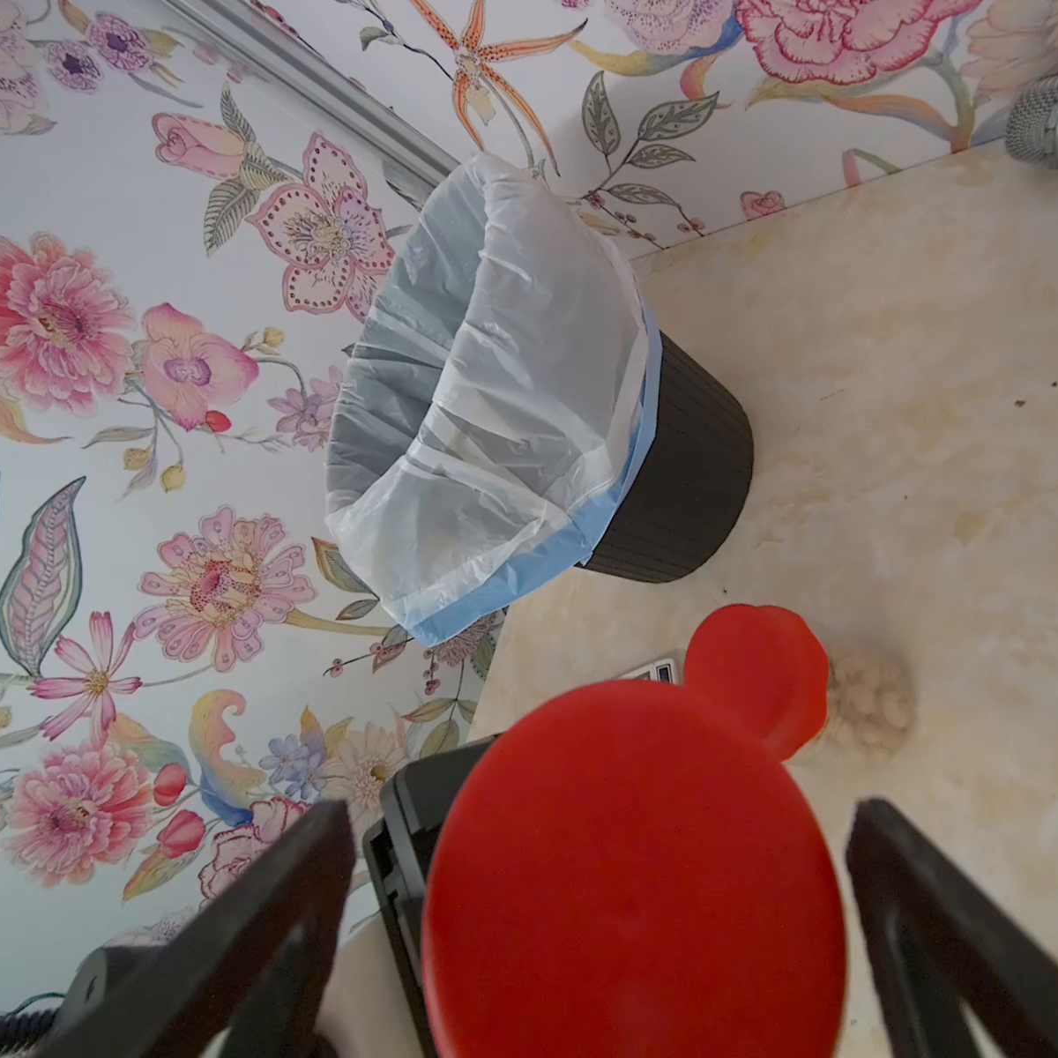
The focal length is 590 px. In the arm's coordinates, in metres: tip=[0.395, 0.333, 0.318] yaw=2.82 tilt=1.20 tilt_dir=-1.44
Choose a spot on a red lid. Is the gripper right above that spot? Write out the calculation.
Red lid: pixel (632, 909)
Spot straight below the gripper: (602, 844)
Error right in the image ≈ 0.009 m
Error up in the image ≈ -0.009 m
Image right, in the arm's axes = (cos(yaw), sin(yaw)) = (cos(2.82), sin(2.82)) = (-0.949, 0.316)
Image up, in the arm's axes = (-sin(yaw), cos(yaw)) = (-0.316, -0.949)
Move = error right × image right + error up × image up = 0.009 × (-0.949, 0.316) + (-0.009) × (-0.316, -0.949) = (-0.006, 0.011) m
Goal = tip + move = (0.395, 0.333) + (-0.006, 0.011) = (0.389, 0.344) m
Length of the move = √((-0.006)² + 0.011²) = 0.013 m
Lined up (within 0.02 m)? 0.013 < 0.02, so yes
